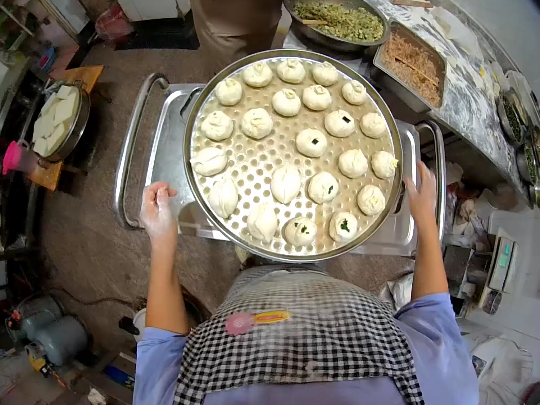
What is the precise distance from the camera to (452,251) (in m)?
1.28

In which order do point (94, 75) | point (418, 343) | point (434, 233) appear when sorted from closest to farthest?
point (418, 343) < point (434, 233) < point (94, 75)

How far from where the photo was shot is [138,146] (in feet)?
1.76

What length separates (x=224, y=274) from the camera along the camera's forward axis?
1.24 meters

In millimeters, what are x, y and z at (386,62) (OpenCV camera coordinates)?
(333, -402, 475)

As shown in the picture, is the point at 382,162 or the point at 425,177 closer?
the point at 425,177

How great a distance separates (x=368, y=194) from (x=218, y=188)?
31.1cm

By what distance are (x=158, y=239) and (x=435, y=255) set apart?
1.624 feet

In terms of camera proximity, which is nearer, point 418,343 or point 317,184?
point 418,343

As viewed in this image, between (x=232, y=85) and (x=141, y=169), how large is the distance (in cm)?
33.0

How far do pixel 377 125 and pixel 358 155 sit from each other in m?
0.10

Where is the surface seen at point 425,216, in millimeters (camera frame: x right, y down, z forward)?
(296, 24, 345)

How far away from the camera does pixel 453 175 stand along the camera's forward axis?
1.09 metres

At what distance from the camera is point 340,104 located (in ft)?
1.62

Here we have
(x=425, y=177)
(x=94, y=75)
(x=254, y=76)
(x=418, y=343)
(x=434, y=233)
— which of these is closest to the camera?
(x=418, y=343)

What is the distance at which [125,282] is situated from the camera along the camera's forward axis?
1.17m

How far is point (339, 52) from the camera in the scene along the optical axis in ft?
1.77

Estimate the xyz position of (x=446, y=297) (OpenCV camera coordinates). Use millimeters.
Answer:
(329, 172, 282)

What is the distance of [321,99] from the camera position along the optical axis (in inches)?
17.19

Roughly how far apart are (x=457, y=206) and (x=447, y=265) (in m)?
0.49

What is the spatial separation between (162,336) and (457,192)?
2.09 meters

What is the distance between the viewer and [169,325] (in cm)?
31.0

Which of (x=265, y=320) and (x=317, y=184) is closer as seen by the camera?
(x=265, y=320)
